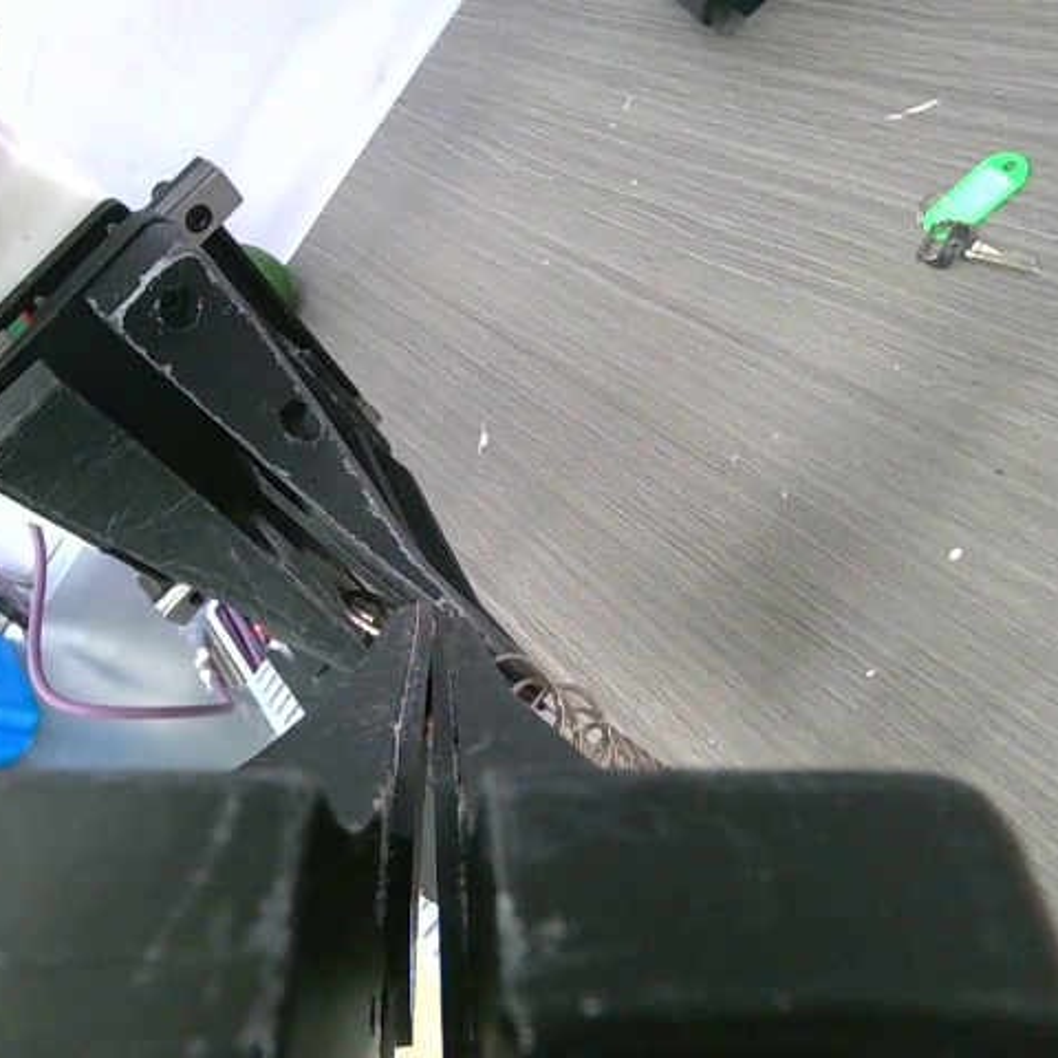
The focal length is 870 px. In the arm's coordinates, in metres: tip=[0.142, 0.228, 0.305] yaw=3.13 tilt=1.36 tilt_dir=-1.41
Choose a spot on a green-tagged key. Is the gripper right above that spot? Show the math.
Green-tagged key: at (1003, 175)
Going straight down, the gripper lands at: (868, 798)
Offset right in the picture ~ 0.111 m
Offset up in the picture ~ 0.270 m
Picture right, in the arm's axes = (cos(yaw), sin(yaw)) = (cos(3.13), sin(3.13)) = (-1.000, 0.012)
Picture up, in the arm's axes = (-sin(yaw), cos(yaw)) = (-0.012, -1.000)
Move = offset right * picture right + offset up * picture up = 0.111 * (-1.000, 0.012) + 0.270 * (-0.012, -1.000) = (-0.114, -0.269) m
New position = tip + move = (0.142, 0.228) + (-0.114, -0.269) = (0.028, -0.041) m
Distance to move = sqrt((-0.114)**2 + (-0.269)**2) = 0.292 m
Lined up (within 0.02 m)? 0.292 >= 0.02, so no
